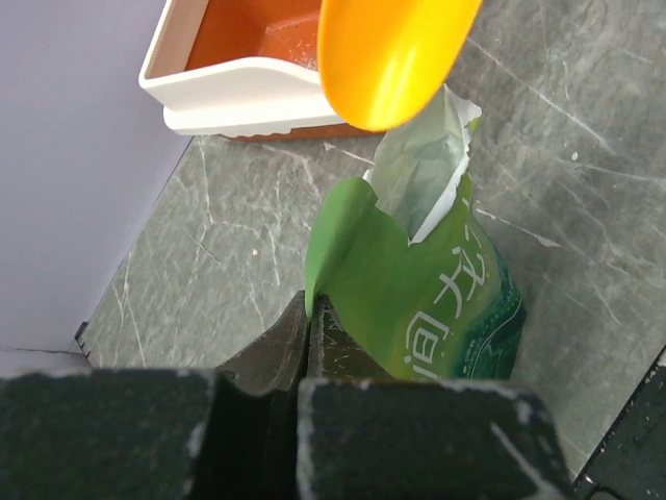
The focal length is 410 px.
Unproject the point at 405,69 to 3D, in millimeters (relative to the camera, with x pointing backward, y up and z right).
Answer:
(-175, 79, 32)

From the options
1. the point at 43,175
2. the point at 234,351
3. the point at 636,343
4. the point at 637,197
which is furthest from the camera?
the point at 43,175

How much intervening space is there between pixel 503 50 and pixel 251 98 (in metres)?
0.291

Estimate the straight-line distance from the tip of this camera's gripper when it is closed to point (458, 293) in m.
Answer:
0.089

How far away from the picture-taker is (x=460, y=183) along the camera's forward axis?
19.0 centimetres

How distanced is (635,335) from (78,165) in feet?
2.434

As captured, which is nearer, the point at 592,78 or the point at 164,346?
the point at 592,78

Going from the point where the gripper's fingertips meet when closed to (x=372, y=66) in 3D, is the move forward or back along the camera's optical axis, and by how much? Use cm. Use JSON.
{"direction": "forward", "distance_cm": 2.7}

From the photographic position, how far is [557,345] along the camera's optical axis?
0.354 m

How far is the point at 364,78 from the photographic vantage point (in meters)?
0.179

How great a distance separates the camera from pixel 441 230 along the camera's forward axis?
188mm

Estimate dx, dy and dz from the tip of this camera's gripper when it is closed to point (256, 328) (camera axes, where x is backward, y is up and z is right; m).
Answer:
(-0.387, -0.082, -0.093)

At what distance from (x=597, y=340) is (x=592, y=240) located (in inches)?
3.46

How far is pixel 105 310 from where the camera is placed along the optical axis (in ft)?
2.392

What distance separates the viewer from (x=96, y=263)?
2.388ft

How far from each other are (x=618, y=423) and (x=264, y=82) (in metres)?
0.448

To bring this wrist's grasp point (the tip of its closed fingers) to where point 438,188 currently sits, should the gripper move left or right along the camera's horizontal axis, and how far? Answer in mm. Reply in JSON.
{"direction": "right", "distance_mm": 55}

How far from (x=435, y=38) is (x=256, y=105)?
0.341 meters

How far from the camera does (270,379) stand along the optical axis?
0.241ft

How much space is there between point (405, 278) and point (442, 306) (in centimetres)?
3.9

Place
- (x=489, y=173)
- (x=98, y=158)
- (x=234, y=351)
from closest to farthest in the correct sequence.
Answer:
1. (x=489, y=173)
2. (x=234, y=351)
3. (x=98, y=158)

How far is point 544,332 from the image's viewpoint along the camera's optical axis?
36.2 cm

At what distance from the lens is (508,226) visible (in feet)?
1.322

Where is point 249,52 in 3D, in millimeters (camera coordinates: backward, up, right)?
(-674, 333, -137)

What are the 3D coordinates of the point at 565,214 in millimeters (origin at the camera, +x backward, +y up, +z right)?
(-379, 36, 219)

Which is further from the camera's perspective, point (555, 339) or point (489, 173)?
point (489, 173)

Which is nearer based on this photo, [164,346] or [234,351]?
[234,351]
